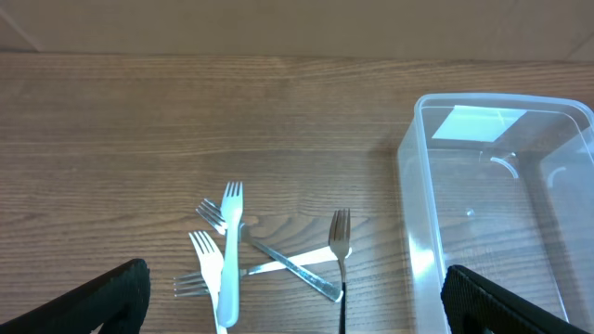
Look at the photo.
Operator: If the arm jogs its gripper a bit to the left in the camera image, does that move it away from or toward the dark handle near (343, 302)?
Robot: Away from.
Operator: If a waterline drawn on the image rose steadily from its bottom edge, which of the metal fork near (339, 237) or the dark handle near (343, 302) would it reach first?
Robot: The dark handle.
